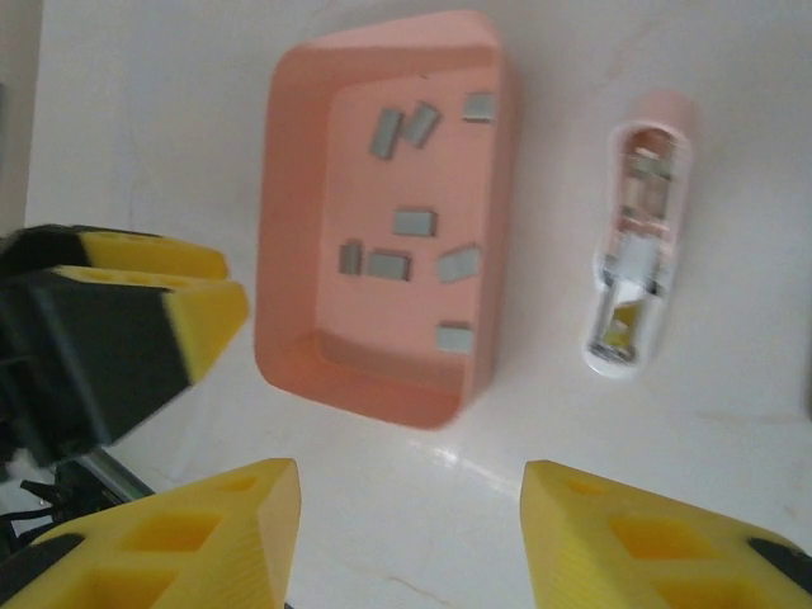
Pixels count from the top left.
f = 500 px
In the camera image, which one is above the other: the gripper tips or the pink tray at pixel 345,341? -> The pink tray at pixel 345,341
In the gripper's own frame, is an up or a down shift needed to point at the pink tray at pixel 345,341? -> Down
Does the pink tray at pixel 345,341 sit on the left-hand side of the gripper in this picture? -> Yes
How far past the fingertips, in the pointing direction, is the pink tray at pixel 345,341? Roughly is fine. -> 19 cm
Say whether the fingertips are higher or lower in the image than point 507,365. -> Lower
